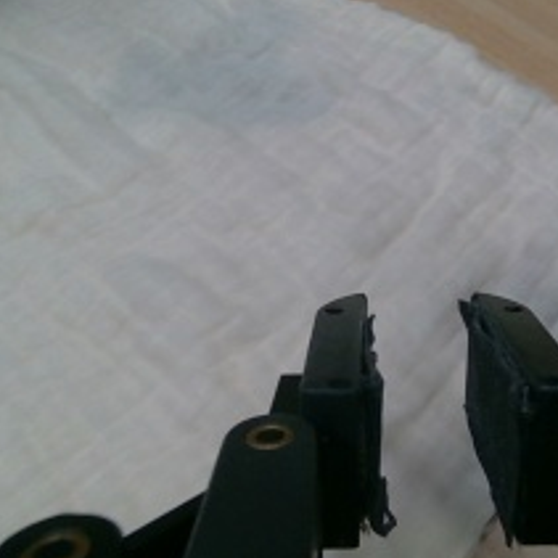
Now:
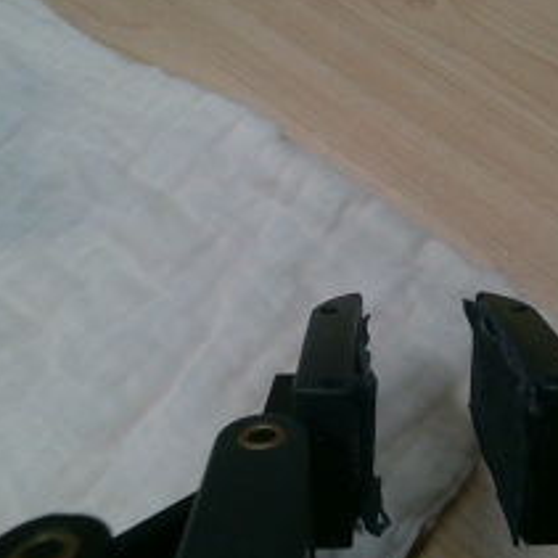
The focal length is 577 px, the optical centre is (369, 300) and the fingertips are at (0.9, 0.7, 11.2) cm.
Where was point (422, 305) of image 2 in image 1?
out of view
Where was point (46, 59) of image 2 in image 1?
out of view
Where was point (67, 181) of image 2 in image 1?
[313, 82]
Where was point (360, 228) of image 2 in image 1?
[546, 123]
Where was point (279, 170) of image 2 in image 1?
[479, 80]
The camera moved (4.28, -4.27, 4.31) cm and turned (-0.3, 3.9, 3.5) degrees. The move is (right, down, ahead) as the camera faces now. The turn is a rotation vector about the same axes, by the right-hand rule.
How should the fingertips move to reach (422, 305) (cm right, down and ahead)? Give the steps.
In image 1: out of view, so can't triangulate
Estimated depth ~ 13.3 cm
Right of the camera = (x - centre x) * depth / focal length = (422 - 369) * 13.3 / 577 = 1.2 cm
Down from the camera = (y - centre y) * depth / focal length = (305 - 300) * 13.3 / 577 = 0.1 cm
From the fingertips = (right, down, depth) - fingertips = (1.2, 0.1, 13.3) - (0.9, 0.7, 11.2) = (0.3, -0.6, 2.1) cm
Would the fingertips close on that exact spot? no
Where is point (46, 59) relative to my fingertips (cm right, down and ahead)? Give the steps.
In image 1: out of view, so can't triangulate
Estimated depth ~ 17.1 cm
Right of the camera = (x - centre x) * depth / focal length = (46 - 369) * 17.1 / 577 = -9.6 cm
Down from the camera = (y - centre y) * depth / focal length = (59 - 300) * 17.1 / 577 = -7.1 cm
From the fingertips = (right, down, depth) - fingertips = (-9.6, -7.1, 17.1) - (0.9, 0.7, 11.2) = (-10.5, -7.8, 5.9) cm
Would the fingertips close on that exact spot? no
